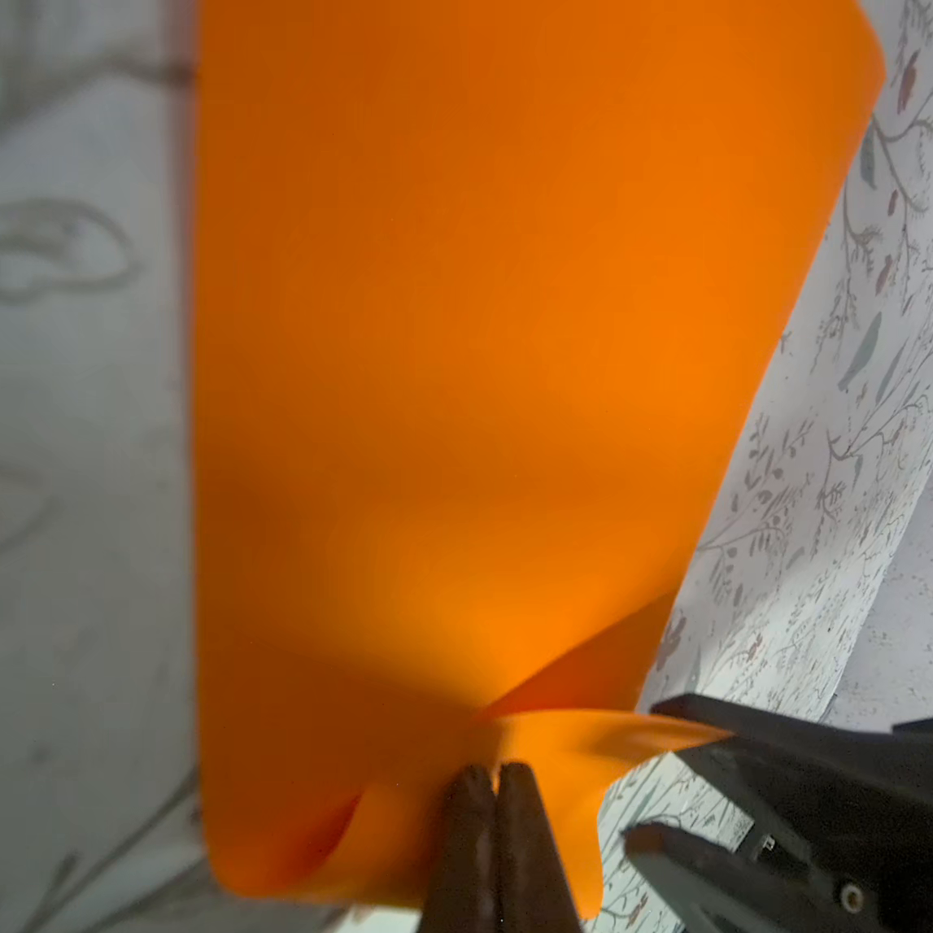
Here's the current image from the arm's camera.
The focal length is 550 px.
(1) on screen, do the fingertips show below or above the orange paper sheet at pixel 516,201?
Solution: below
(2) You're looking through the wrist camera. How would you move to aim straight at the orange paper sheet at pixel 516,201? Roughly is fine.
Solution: right: 0cm / up: 9cm
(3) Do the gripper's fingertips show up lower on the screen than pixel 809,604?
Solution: yes
